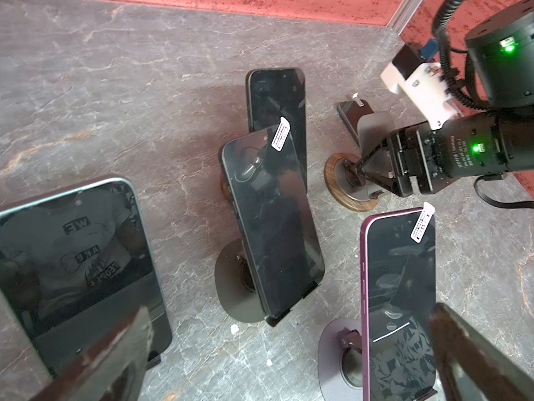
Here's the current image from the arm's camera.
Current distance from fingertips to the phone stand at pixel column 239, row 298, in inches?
That's about 8.4 inches.
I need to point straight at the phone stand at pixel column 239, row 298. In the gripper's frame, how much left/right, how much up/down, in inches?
In the end effector's frame, pointing the fingers straight at the phone stand at pixel column 239, row 298 calls for a shift of 1.9 inches left and 6.2 inches down.
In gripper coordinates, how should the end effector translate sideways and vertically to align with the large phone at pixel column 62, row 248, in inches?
To center the large phone at pixel column 62, row 248 on the tool axis, the gripper moves 4.9 inches left and 0.9 inches down.
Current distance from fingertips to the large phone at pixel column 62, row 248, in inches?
That's about 5.5 inches.
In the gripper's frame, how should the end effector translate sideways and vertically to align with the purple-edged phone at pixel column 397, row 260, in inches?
The gripper should go 3.3 inches right and 2.9 inches down.
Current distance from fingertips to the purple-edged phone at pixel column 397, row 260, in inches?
That's about 5.8 inches.
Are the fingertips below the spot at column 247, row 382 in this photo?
No.
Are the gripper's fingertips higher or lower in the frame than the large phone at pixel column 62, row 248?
In the frame, the gripper's fingertips appear lower than the large phone at pixel column 62, row 248.
